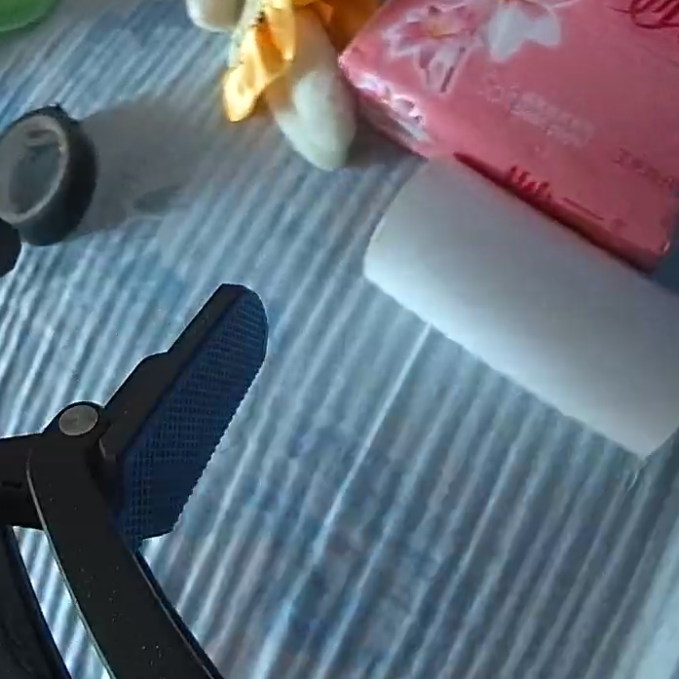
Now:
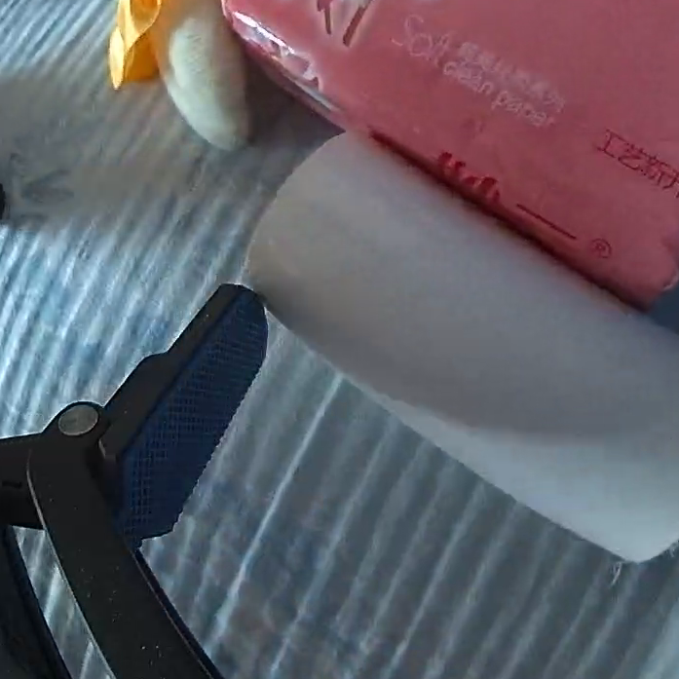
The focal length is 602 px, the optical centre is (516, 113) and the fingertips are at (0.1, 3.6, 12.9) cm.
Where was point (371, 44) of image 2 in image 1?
[461, 93]
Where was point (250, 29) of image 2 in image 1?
[366, 80]
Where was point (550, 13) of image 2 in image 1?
[582, 72]
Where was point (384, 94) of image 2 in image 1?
[471, 127]
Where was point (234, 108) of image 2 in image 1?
[346, 137]
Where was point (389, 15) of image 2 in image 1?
[472, 72]
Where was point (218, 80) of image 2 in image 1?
[337, 117]
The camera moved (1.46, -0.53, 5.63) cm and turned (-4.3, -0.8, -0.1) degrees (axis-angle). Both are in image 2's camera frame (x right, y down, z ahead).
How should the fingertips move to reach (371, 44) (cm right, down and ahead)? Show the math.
In image 1: (461, 93)
Lens distortion: small
Without the rotation = (461, 93) rotated by (4.3, 0.8, 0.1) degrees = (469, 48)
Disparity in x = 469 − 371 = 98 px
Pixels from centre = 469 − 516 = -47 px
Depth = (focal length × move right − pixels from centre × move ahead) ÷ disparity = (602 × 1.46 − (-47) × 5.63) ÷ 98 = (878.92 − (-264.61)) ÷ 98 = 1143.53 ÷ 98 = 11.7 cm
Right of the camera = (x − centre x) × depth ÷ focal length = (371 − 516) × 11.7 ÷ 602 = -2.8 cm
Down from the camera = (y − centre y) × depth ÷ focal length = (44 − 113) × 11.7 ÷ 602 = -1.3 cm
From the fingertips = (right, down, depth) − fingertips = (-2.8, -1.3, 11.7) − (0.1, 3.6, 12.9) = (-2.9, -4.9, -1.2) cm
Between the fingers? no
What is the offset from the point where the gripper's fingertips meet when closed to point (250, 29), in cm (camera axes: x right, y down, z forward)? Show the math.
In image 1: (366, 80)
Lens distortion: too large to triangulate
Estimated depth ≈ 12.2 cm
Right of the camera ≈ -5.8 cm
Down from the camera ≈ -1.8 cm
From the fingertips = (right, down, depth) − fingertips = (-5.8, -1.8, 12.2) − (0.1, 3.6, 12.9) = (-5.9, -5.4, -0.7) cm
Between the fingers? no
